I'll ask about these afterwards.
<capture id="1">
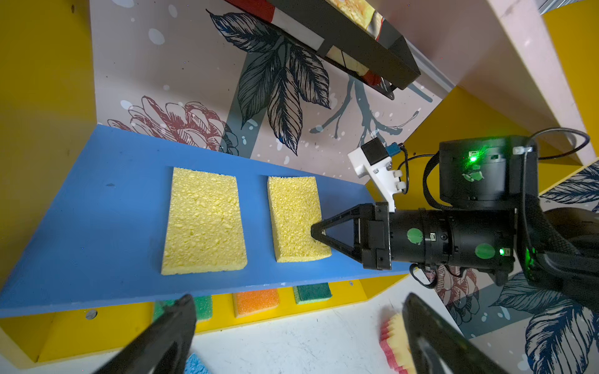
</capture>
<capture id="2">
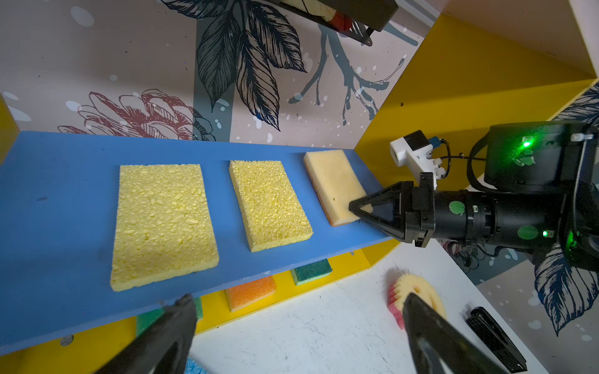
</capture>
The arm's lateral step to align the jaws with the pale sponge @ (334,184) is 58 millimetres right.
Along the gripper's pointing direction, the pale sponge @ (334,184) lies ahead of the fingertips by 221 millimetres.
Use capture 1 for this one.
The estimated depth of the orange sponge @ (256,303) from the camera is 323 millimetres.
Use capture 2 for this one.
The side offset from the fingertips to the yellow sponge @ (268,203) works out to 33 millimetres left.
